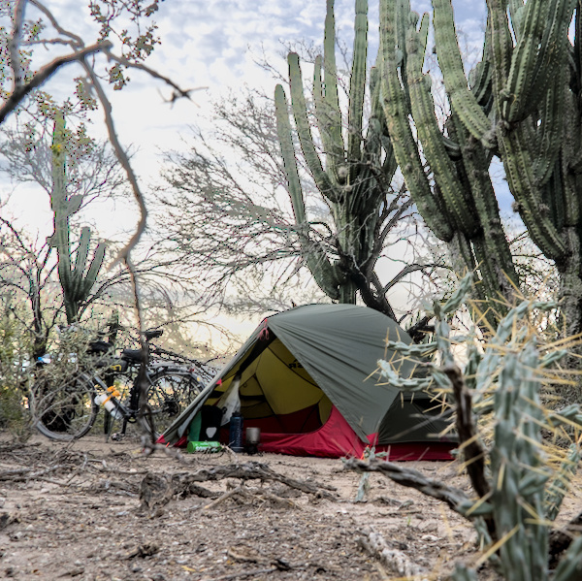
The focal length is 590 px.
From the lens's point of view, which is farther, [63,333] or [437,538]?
[63,333]

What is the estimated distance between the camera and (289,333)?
6.94 m

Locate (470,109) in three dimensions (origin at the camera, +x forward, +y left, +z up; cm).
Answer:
(762, -234, 236)

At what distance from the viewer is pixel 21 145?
11.3 m

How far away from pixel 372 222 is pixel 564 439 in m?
5.81

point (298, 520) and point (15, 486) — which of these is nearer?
point (298, 520)

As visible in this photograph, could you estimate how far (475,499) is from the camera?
5.15ft

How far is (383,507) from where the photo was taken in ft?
12.5

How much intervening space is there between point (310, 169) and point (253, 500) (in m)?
8.13

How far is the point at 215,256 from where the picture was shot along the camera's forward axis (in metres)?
11.4

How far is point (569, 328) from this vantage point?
706 centimetres

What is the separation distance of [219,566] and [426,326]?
8.47 m

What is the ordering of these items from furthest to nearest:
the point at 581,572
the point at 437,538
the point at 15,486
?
the point at 15,486, the point at 437,538, the point at 581,572

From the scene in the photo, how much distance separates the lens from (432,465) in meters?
6.15

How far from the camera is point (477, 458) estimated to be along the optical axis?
1.34 metres

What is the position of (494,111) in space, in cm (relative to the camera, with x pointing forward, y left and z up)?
(746, -259, 229)

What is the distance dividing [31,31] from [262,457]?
15.4ft

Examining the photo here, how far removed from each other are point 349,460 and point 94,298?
935 centimetres

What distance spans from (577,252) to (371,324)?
106 inches

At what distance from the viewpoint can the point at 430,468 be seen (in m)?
5.91

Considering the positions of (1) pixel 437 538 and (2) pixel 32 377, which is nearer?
(1) pixel 437 538

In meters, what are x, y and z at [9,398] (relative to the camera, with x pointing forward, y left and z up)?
(6.09, 2.93, -1.12)

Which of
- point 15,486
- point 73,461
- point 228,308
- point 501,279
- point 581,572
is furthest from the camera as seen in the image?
point 228,308
